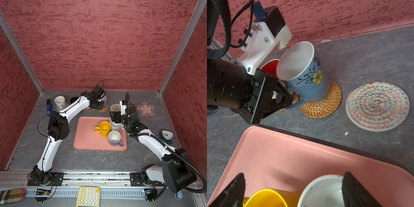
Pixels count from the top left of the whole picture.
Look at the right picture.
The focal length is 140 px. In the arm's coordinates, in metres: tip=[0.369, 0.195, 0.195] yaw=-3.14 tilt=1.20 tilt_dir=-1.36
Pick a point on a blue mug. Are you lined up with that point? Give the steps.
Blue mug: pixel (306, 78)
Spot straight below the gripper: (342, 202)
Error right in the picture ≈ 0.002 m
Error up in the picture ≈ 0.156 m
Picture right, in the arm's axes = (cos(yaw), sin(yaw)) = (cos(-3.14), sin(-3.14)) = (-1.000, -0.002)
Picture up, in the arm's axes = (-sin(yaw), cos(yaw)) = (0.002, -1.000)
Move = error right · picture right + error up · picture up = 0.002 · (-1.000, -0.002) + 0.156 · (0.002, -1.000) = (-0.002, -0.156) m
New position = tip + move = (0.369, 0.195) + (-0.002, -0.156) = (0.367, 0.039) m
Distance to move = √((-0.002)² + (-0.156)²) = 0.156 m
Lined up (within 0.02 m)? 0.156 ≥ 0.02, so no
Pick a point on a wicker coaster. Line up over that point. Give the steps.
Wicker coaster: pixel (322, 104)
Spot straight below the gripper: (342, 202)
Error right in the picture ≈ -0.001 m
Error up in the picture ≈ 0.181 m
Picture right, in the arm's axes = (cos(yaw), sin(yaw)) = (cos(-3.14), sin(-3.14)) = (-1.000, -0.002)
Picture up, in the arm's axes = (-sin(yaw), cos(yaw)) = (0.002, -1.000)
Move = error right · picture right + error up · picture up = -0.001 · (-1.000, -0.002) + 0.181 · (0.002, -1.000) = (0.001, -0.181) m
New position = tip + move = (0.369, 0.195) + (0.001, -0.181) = (0.370, 0.014) m
Distance to move = √(0.001² + (-0.181)²) = 0.181 m
Lined up before moving (within 0.02 m)? 0.181 ≥ 0.02, so no
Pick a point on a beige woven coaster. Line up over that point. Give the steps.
Beige woven coaster: pixel (377, 105)
Spot straight below the gripper: (342, 202)
Error right in the picture ≈ 0.102 m
Error up in the picture ≈ 0.141 m
Picture right, in the arm's axes = (cos(yaw), sin(yaw)) = (cos(-3.14), sin(-3.14)) = (-1.000, -0.002)
Picture up, in the arm's axes = (-sin(yaw), cos(yaw)) = (0.002, -1.000)
Move = error right · picture right + error up · picture up = 0.102 · (-1.000, -0.002) + 0.141 · (0.002, -1.000) = (-0.102, -0.141) m
New position = tip + move = (0.369, 0.195) + (-0.102, -0.141) = (0.267, 0.054) m
Distance to move = √((-0.102)² + (-0.141)²) = 0.174 m
Lined up before moving (within 0.02 m)? 0.174 ≥ 0.02, so no
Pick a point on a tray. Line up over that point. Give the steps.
Tray: pixel (309, 154)
Spot straight below the gripper: (342, 202)
Error right in the picture ≈ -0.046 m
Error up in the picture ≈ 0.080 m
Picture right, in the arm's axes = (cos(yaw), sin(yaw)) = (cos(-3.14), sin(-3.14)) = (-1.000, -0.002)
Picture up, in the arm's axes = (-sin(yaw), cos(yaw)) = (0.002, -1.000)
Move = error right · picture right + error up · picture up = -0.046 · (-1.000, -0.002) + 0.080 · (0.002, -1.000) = (0.046, -0.080) m
New position = tip + move = (0.369, 0.195) + (0.046, -0.080) = (0.415, 0.115) m
Distance to move = √(0.046² + (-0.080)²) = 0.092 m
Lined up before moving (within 0.02 m)? 0.092 ≥ 0.02, so no
